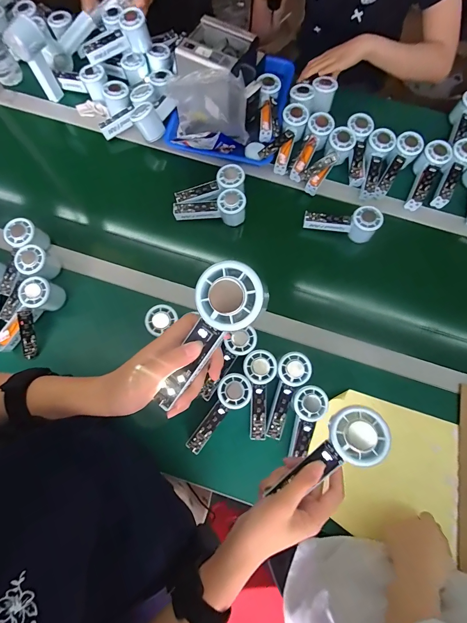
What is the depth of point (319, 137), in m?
0.648
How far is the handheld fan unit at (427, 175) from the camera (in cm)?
66.0
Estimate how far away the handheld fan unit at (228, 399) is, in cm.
51.3
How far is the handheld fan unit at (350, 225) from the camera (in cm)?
63.8
